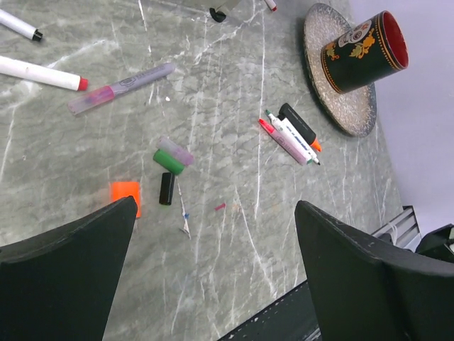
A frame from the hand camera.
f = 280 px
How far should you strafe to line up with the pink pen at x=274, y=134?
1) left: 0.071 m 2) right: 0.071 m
2
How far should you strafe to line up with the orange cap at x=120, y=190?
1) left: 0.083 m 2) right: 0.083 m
1
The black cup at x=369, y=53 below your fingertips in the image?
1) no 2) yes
1
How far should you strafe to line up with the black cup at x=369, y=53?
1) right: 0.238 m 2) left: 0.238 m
1
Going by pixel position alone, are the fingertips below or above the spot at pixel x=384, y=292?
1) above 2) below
1
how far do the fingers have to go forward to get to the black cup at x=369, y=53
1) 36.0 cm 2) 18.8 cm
1
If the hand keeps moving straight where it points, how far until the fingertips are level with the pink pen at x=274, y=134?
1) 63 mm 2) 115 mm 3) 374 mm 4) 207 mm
4
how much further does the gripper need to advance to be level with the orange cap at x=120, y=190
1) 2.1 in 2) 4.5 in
1
